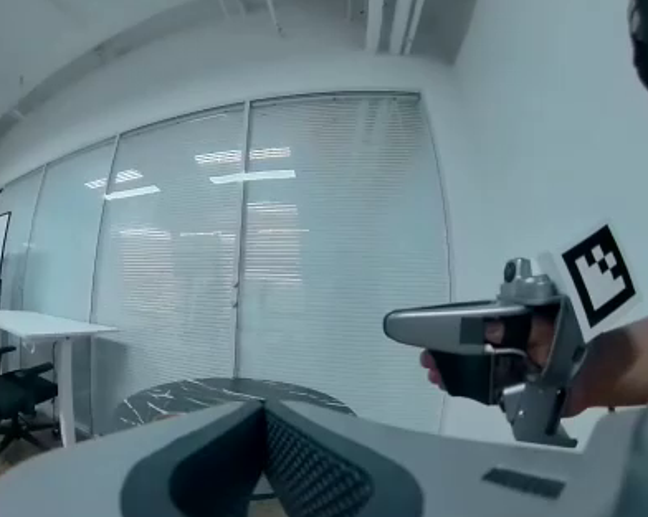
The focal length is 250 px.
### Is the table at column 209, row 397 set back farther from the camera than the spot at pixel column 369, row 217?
no

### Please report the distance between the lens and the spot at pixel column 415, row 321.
Looks like 0.198 meters.

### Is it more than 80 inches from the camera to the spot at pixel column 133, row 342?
no

